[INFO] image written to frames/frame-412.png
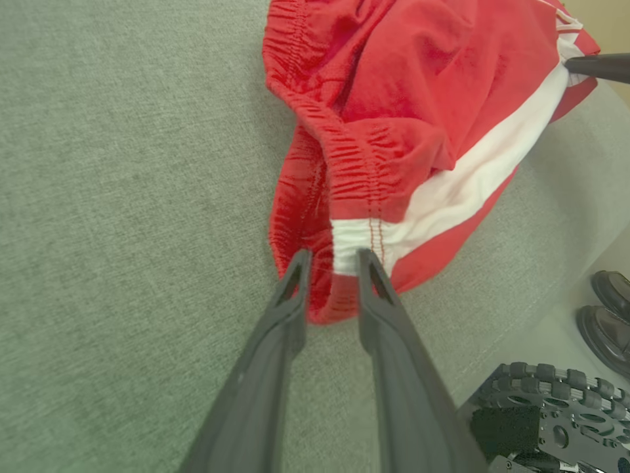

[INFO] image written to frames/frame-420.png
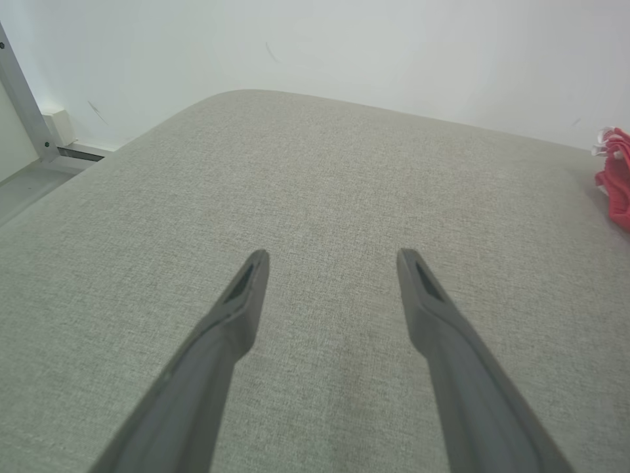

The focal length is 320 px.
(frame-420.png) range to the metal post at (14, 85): 0.686 m.
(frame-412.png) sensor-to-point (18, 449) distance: 0.093 m.
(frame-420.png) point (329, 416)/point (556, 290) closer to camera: Point (329, 416).
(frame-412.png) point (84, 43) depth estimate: 0.165 m.
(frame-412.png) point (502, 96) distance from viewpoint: 0.187 m.
